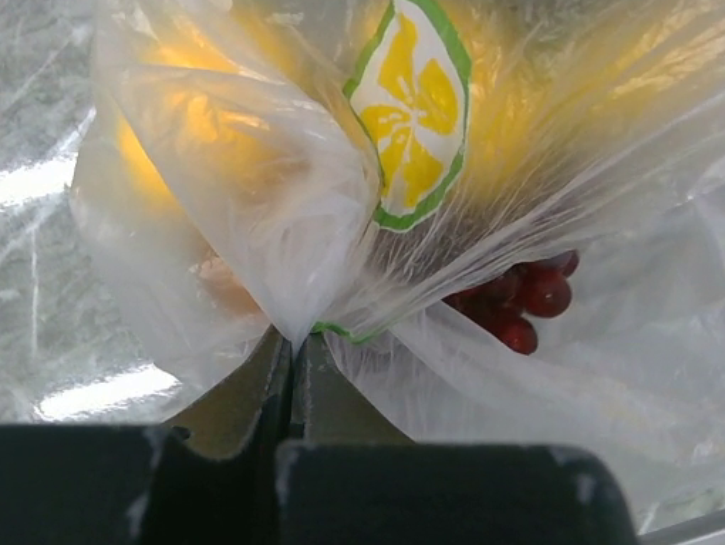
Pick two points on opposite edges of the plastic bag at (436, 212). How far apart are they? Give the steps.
Real size ≈ 32.2 cm
Edges: (76, 212), (722, 212)
Apparent size = 722 - 76 = 646 px
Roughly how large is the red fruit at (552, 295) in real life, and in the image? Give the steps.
Real size ≈ 2.4 cm
Edges: (522, 282), (569, 303)
Apparent size = √((569 - 522)² + (303 - 282)²) = 51 px
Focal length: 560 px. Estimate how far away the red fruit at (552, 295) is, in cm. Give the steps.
Distance from the camera = focal length × real size / apparent size = 560 × 2.4 / 51 = 26.4 cm
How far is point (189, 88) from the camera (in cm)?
21.1
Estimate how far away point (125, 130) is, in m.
0.239
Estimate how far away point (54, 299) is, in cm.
25.7
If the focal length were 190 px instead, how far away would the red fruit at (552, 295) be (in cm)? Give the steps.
Distance from the camera = focal length × real size / apparent size = 190 × 2.4 / 51 = 8.9 cm
